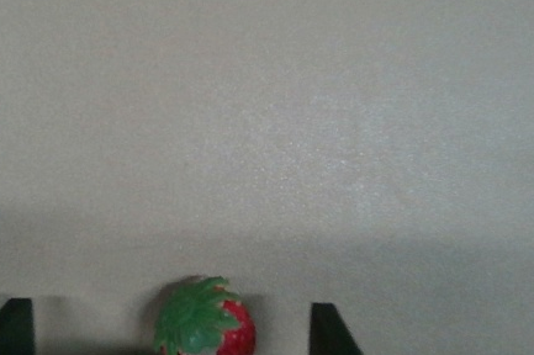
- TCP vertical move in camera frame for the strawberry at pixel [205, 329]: up
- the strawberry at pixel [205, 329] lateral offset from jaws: 0.011 m to the right
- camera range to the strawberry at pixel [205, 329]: 0.140 m
